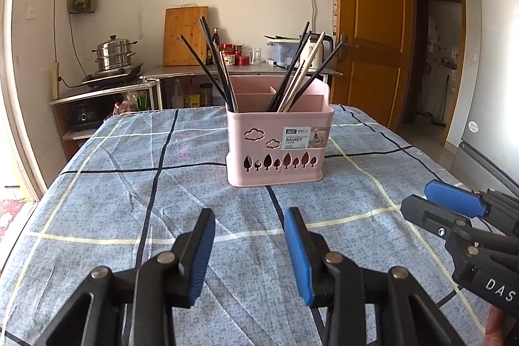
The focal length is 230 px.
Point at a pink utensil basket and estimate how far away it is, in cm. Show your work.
Position in the image: (273, 149)
Opposite edges: (228, 131), (329, 132)
Size in pixels = sqrt((329 - 228)^2 + (132 - 131)^2) = 101 px
True size ≈ 13.9 cm
Depth = focal length * true size / size in pixels = 230 * 13.9 / 101 = 31.7 cm
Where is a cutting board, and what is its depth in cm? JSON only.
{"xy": [180, 20], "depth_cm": 134.1}
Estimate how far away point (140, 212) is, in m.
0.262
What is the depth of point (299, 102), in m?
0.325
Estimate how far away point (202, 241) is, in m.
0.094
